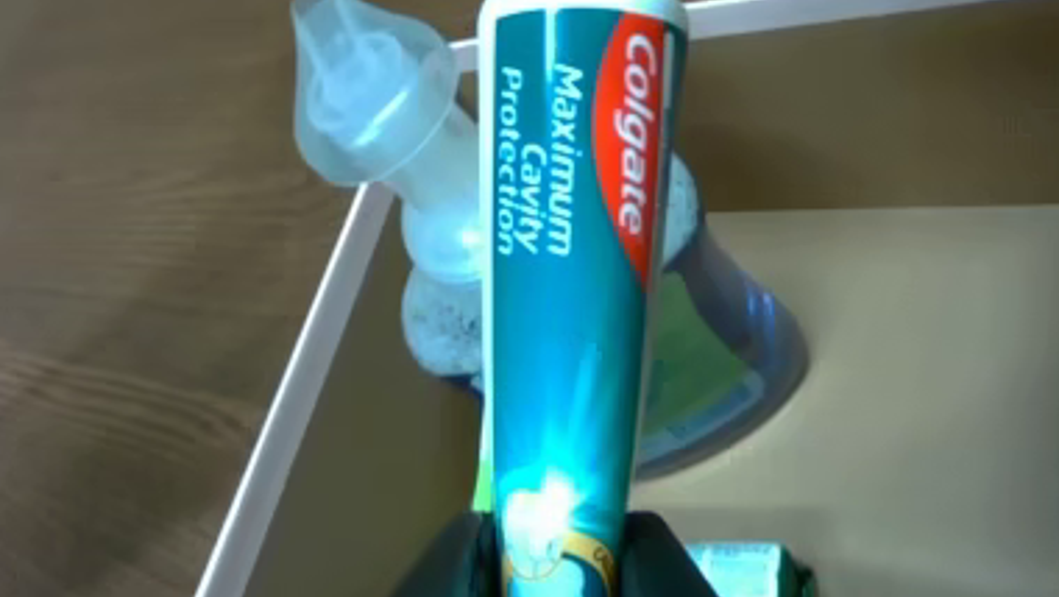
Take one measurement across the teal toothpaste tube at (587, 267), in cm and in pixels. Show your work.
True size ≈ 1.5 cm
Edge pixels: (490, 267), (654, 268)
Size in pixels = √((654 − 490)² + (268 − 267)²) = 164 px
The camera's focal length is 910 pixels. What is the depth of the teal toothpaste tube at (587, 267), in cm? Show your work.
Distance from the camera = focal length × true size ÷ size in pixels = 910 × 1.5 ÷ 164 = 8.3 cm
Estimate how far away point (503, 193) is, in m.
0.080
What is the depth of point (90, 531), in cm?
40.8
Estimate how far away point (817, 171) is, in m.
0.283
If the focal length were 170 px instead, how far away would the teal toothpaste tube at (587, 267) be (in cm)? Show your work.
Distance from the camera = focal length × true size ÷ size in pixels = 170 × 1.5 ÷ 164 = 1.6 cm
